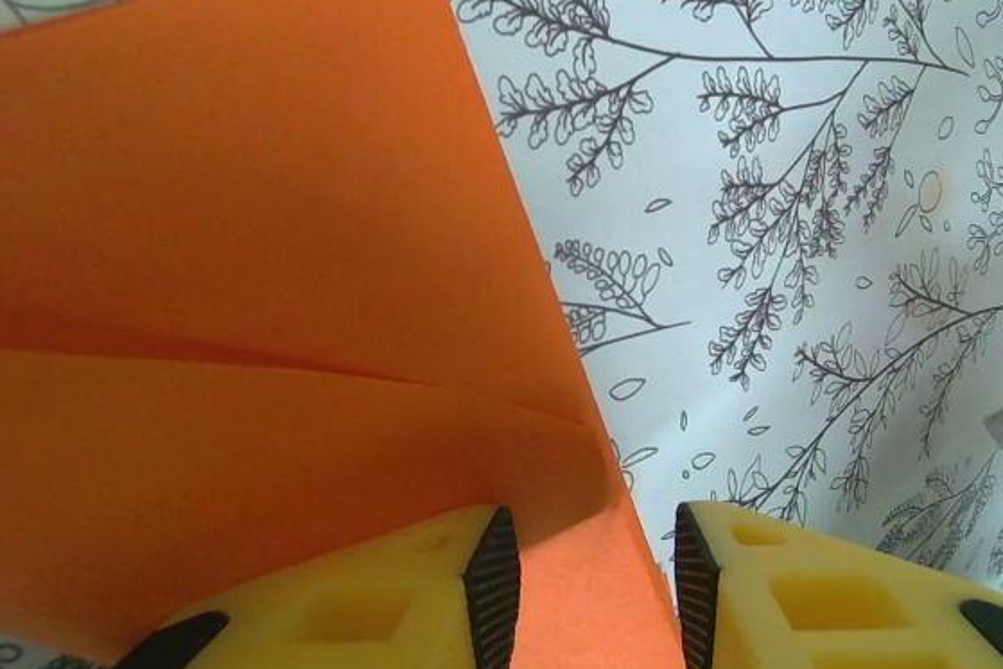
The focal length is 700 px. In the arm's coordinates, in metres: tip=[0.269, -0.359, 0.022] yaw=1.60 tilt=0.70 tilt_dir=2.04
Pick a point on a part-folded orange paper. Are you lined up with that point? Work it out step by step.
Part-folded orange paper: pixel (282, 338)
Spot straight below the gripper: (564, 512)
Offset right in the image ~ -0.035 m
Offset up in the image ~ 0.032 m
Image right, in the arm's axes = (cos(yaw), sin(yaw)) = (cos(1.60), sin(1.60)) = (-0.029, 1.000)
Image up, in the arm's axes = (-sin(yaw), cos(yaw)) = (-1.000, -0.029)
Move = offset right * image right + offset up * image up = -0.035 * (-0.029, 1.000) + 0.032 * (-1.000, -0.029) = (-0.031, -0.036) m
Target = tip + move = (0.269, -0.359) + (-0.031, -0.036) = (0.238, -0.395) m
Distance to move = sqrt((-0.031)**2 + (-0.036)**2) = 0.048 m
Lined up (within 0.02 m)? 0.048 >= 0.02, so no
